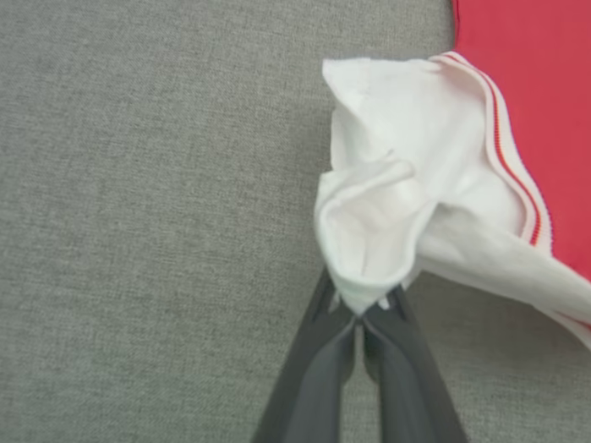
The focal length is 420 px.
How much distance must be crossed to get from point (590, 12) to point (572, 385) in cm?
22.0

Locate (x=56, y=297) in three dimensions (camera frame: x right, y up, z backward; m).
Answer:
(-0.078, -0.025, -0.143)

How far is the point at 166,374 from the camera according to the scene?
0.138m

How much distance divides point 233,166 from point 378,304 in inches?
3.87

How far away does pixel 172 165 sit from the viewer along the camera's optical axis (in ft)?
0.534

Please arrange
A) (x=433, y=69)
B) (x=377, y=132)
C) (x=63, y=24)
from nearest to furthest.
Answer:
(x=377, y=132), (x=433, y=69), (x=63, y=24)

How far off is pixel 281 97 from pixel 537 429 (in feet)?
0.536

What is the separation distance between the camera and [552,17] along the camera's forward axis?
222 millimetres

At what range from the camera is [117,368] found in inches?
5.42

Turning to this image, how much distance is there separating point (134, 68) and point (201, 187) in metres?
0.062

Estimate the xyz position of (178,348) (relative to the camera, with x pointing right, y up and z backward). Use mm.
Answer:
(-38, -42, -140)

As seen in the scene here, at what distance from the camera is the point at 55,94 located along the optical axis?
0.171 meters

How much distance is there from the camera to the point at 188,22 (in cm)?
19.3

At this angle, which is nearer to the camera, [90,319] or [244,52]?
[90,319]

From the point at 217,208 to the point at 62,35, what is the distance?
0.105 meters

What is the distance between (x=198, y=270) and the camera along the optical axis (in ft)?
0.489

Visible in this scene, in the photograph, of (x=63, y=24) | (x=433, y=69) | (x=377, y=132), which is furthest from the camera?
(x=63, y=24)

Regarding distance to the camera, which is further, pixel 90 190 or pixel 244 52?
pixel 244 52

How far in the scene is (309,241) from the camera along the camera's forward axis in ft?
0.508

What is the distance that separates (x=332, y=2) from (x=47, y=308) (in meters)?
0.182

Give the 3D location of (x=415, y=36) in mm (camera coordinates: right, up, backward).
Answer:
(60, 92, -201)

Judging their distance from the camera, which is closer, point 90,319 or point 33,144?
point 90,319

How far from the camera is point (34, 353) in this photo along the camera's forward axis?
13.8 cm
